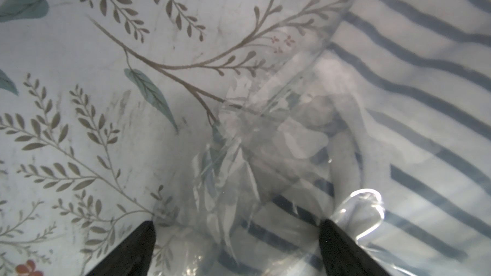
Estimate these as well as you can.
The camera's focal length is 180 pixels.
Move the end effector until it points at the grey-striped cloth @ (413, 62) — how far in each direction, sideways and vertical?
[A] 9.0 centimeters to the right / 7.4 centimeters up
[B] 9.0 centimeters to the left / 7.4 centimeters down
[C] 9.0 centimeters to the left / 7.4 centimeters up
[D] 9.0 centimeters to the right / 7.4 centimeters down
A
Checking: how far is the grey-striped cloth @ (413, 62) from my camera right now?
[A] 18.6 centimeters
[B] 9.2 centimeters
B
